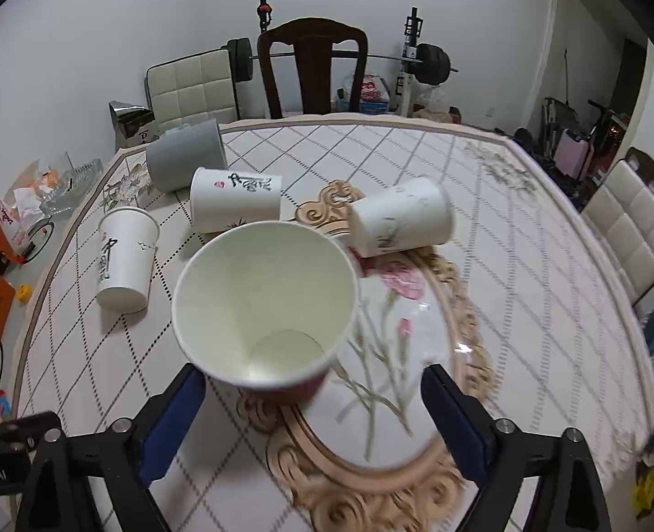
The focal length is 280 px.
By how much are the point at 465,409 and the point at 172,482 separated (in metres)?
0.215

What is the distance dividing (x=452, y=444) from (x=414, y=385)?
138 millimetres

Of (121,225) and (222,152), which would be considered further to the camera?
(222,152)

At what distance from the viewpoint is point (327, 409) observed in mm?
193

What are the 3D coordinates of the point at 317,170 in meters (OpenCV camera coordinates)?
(-0.012, -0.136, 0.384)

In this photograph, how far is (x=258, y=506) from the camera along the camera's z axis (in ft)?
0.462

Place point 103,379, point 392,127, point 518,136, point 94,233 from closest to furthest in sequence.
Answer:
point 103,379, point 94,233, point 392,127, point 518,136

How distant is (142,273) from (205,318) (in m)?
0.142

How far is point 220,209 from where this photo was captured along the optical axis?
0.259m

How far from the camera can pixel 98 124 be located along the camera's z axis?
63.4 centimetres

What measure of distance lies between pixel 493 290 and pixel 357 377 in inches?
7.10

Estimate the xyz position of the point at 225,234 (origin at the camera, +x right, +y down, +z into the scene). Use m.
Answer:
(-0.053, -0.017, 0.141)

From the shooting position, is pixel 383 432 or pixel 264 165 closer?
pixel 383 432

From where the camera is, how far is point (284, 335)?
0.710 feet

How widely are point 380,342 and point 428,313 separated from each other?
0.183 ft

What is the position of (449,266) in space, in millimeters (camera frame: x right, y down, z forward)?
(132, -1, 283)

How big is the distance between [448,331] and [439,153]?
0.343 metres

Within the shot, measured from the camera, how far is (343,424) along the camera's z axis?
0.608 feet

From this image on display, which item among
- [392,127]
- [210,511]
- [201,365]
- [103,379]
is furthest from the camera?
[392,127]

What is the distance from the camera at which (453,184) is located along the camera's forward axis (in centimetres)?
38.4

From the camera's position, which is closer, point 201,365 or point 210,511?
point 201,365

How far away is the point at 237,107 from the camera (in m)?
1.094

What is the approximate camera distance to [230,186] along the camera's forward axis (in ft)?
0.848
